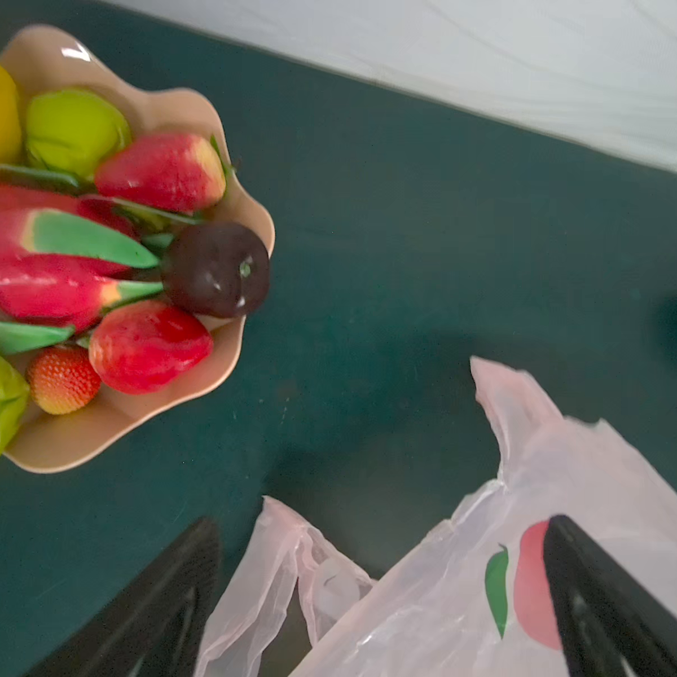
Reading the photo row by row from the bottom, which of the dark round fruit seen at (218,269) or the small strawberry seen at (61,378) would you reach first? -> the small strawberry
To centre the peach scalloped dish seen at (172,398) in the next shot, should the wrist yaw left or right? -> left
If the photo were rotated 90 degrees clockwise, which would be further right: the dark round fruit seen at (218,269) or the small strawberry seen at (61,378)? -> the dark round fruit
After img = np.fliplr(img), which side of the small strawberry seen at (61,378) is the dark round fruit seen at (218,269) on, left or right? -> left
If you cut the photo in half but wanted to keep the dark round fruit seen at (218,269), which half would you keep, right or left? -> left
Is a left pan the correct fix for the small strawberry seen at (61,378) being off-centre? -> yes
